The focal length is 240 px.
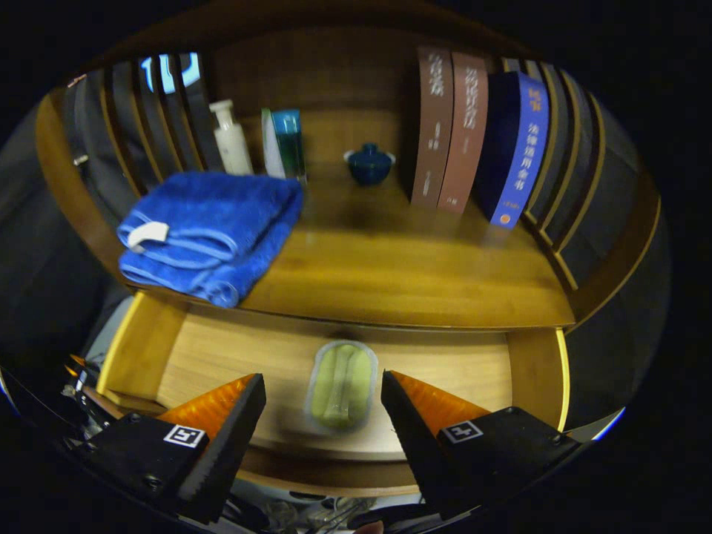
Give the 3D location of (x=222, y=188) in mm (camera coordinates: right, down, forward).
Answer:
(-143, -102, 226)

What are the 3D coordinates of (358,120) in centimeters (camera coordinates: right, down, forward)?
(1.5, -28.5, 34.3)

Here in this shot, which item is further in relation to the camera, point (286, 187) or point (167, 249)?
point (286, 187)

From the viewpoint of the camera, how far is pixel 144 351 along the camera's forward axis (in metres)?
0.195

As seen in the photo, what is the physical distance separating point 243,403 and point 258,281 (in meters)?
0.150

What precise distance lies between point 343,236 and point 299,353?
16.3 cm

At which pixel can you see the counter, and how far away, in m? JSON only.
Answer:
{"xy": [406, 274], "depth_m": 0.234}

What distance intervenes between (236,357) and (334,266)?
0.573ft

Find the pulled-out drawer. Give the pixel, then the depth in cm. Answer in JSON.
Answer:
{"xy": [213, 356], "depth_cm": 24.7}

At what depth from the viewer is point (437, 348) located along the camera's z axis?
0.267 m

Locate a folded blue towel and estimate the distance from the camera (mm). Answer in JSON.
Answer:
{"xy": [210, 230], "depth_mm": 179}

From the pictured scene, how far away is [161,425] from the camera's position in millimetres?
48

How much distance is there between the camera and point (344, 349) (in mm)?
261

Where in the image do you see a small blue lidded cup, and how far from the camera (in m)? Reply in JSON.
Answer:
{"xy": [369, 163], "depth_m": 0.311}

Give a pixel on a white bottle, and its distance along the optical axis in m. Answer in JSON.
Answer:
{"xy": [231, 138], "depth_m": 0.271}

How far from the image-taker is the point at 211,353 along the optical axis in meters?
0.250

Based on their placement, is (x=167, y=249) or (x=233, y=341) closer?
(x=167, y=249)

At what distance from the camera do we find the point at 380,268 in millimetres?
238

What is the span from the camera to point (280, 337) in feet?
0.907

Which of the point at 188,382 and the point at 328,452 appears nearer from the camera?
the point at 328,452

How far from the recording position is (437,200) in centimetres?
29.8

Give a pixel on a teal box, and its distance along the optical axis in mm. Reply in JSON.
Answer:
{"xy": [286, 144], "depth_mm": 284}

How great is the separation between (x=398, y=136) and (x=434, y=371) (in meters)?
0.409
